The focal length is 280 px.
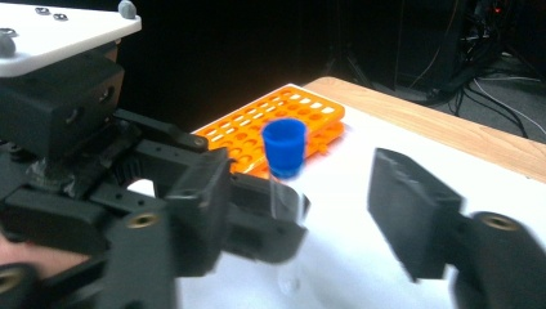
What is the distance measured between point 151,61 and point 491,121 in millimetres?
1505

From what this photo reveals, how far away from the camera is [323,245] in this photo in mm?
272

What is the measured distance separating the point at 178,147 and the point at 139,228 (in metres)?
0.102

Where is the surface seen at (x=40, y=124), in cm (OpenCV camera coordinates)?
(-8.2, -1.1, 9.8)

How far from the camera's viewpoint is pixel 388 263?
0.246 metres

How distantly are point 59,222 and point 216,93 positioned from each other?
1101 millimetres

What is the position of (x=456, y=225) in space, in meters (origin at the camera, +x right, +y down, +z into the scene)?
(0.046, 0.018, 0.070)

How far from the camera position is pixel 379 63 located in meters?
1.451

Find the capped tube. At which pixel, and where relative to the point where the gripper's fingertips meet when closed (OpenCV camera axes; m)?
(285, 155), offset (-0.004, -0.006, -0.014)

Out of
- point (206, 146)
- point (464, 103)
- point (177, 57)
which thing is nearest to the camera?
point (206, 146)

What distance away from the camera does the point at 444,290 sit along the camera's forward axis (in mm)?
221

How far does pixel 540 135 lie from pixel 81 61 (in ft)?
5.380

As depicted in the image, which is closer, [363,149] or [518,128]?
[363,149]

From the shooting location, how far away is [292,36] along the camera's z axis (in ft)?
4.796

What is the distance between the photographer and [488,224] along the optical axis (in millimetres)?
65

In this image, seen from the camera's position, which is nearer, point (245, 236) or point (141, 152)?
point (245, 236)

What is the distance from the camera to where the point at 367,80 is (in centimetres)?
148.7

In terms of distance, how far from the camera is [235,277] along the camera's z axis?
10.32 inches
